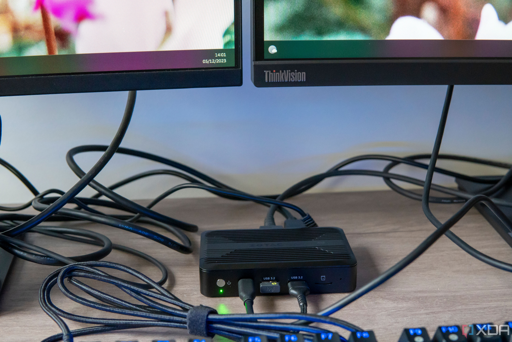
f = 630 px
**Depth estimate for the black mini pc chassis seen at [276, 260], please. Report lengths in cm. Tell me briefly.**
Maybe 45.8 centimetres.

**Please tell me the depth of the spot at pixel [244, 172] as seen from the camera. Report lengths in cm. Tell me briefly.**
I'd estimate 62.3 centimetres.

**Depth to the spot at pixel [397, 215], please. Report lengths in cm. Tell me briefly.**
It's about 57.5 centimetres away.

